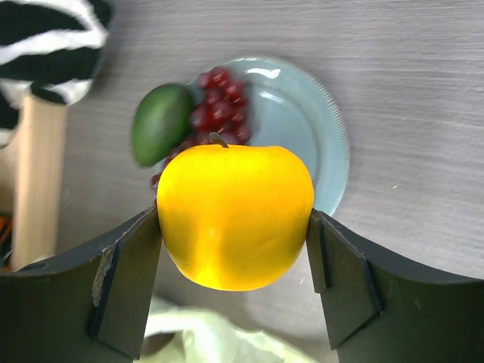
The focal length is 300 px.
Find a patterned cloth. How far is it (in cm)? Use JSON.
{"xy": [53, 39], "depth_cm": 29.6}
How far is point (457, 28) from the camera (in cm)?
25.9
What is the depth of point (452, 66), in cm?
26.2
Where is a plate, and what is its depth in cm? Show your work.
Position in the image: (295, 113)
Endpoints: (250, 56), (340, 200)
Size in the image = √((340 − 250)² + (200 − 56)²) = 170 px
Actual size ≈ 17.3 cm
Depth = focal length × actual size / size in the image = 300 × 17.3 / 170 = 30.5 cm
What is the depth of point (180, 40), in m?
0.358
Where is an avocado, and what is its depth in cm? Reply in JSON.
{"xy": [163, 111], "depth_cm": 28.9}
